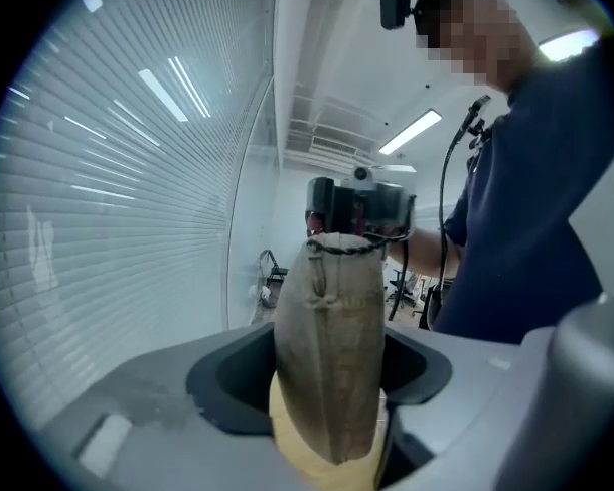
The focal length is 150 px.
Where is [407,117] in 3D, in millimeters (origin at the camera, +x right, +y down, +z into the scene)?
(1769, -2340, 1899)

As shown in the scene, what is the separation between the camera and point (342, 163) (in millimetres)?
2990

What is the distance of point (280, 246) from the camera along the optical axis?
3.181m

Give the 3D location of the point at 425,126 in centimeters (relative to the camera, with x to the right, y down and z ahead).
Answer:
(162.4, -168.5, 142.1)

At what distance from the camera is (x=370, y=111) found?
2063mm

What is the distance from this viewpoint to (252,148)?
3.441 feet

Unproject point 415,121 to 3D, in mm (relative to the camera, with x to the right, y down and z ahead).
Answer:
(1472, -1743, 1440)

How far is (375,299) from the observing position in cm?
7.9

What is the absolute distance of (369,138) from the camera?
2658mm

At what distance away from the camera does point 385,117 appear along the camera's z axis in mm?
2094

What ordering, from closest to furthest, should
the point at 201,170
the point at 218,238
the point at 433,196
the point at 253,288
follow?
the point at 201,170 < the point at 218,238 < the point at 253,288 < the point at 433,196

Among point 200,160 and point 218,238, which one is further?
point 218,238

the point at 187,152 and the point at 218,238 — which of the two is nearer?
the point at 187,152

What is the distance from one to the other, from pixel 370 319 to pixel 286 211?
10.646 feet

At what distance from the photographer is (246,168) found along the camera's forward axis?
1.020m

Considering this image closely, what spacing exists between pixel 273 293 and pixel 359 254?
2.502 metres

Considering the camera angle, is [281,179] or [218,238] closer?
[218,238]

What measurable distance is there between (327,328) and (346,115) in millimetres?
3464

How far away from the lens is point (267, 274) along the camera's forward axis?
2978 millimetres

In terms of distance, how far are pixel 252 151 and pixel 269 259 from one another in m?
2.256

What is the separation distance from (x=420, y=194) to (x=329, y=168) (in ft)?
7.224

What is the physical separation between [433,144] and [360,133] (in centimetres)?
151.9

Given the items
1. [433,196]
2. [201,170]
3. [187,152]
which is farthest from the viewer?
[433,196]
